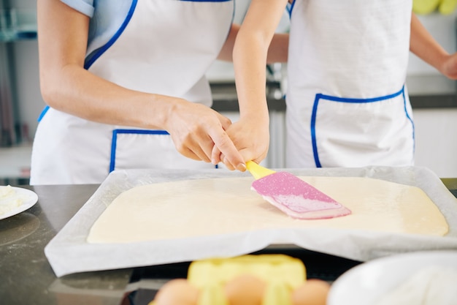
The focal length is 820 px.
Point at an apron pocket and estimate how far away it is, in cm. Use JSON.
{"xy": [362, 131], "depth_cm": 112.2}
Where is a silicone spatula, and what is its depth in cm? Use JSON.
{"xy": [293, 194], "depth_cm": 89.8}
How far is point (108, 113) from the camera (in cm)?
98.1
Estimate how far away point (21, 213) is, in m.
0.93
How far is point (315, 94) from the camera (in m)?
1.12
